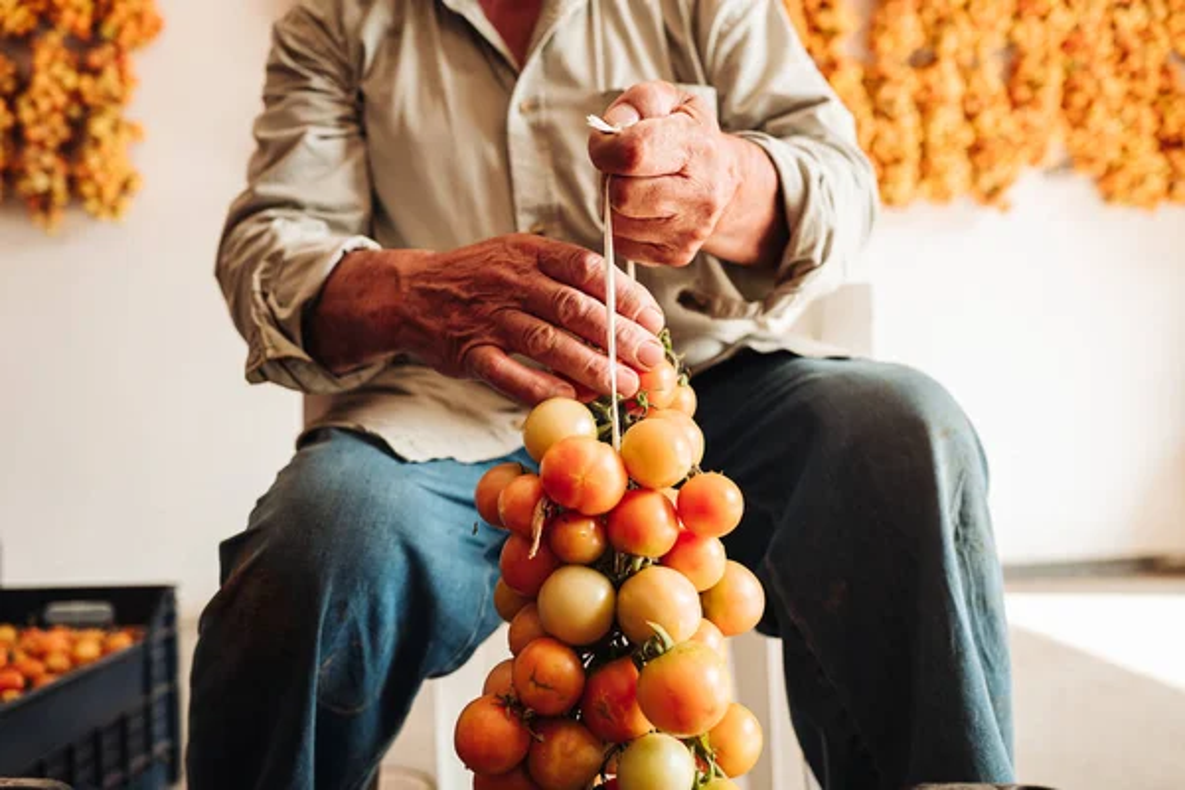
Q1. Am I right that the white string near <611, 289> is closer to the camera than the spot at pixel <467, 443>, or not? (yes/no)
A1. Yes.

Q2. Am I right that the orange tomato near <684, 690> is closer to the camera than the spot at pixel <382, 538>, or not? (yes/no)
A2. Yes.

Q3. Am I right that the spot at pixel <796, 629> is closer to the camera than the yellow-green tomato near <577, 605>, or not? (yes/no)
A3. No.

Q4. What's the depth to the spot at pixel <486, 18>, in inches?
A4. Approx. 50.6 in.

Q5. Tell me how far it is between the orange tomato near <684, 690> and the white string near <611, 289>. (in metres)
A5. Approx. 0.241 m.

